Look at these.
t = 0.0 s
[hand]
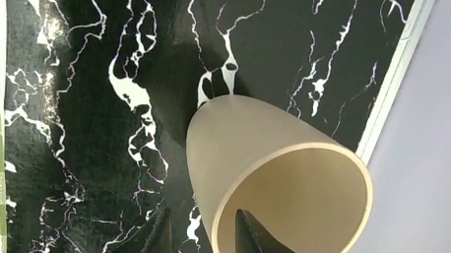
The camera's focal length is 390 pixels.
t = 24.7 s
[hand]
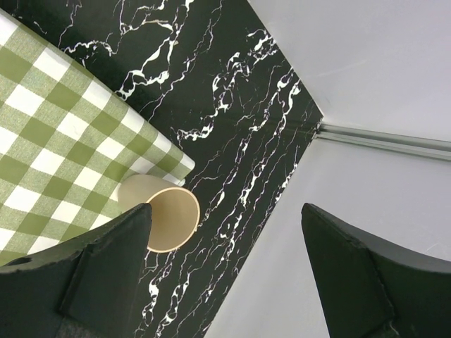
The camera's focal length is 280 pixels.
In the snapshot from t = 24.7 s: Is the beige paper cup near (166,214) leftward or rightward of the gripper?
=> Relative to the end effector, the beige paper cup near (166,214) falls on the left.
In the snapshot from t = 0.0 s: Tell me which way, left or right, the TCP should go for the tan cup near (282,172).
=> To bring the tool in line with the tan cup near (282,172), nudge it right.
